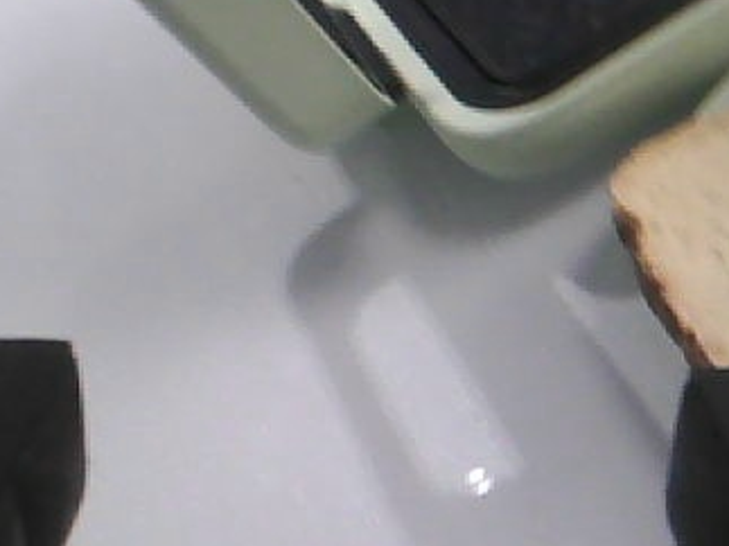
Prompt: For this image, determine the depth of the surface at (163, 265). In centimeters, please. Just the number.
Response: 45.7

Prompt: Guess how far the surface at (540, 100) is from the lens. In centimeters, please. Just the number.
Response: 33.9

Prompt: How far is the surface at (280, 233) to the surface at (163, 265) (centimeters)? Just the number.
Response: 5.4

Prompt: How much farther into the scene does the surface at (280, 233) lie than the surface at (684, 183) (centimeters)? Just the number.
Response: 11.5

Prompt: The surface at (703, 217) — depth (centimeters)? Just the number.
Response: 31.5

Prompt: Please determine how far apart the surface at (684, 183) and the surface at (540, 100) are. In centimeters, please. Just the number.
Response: 5.1

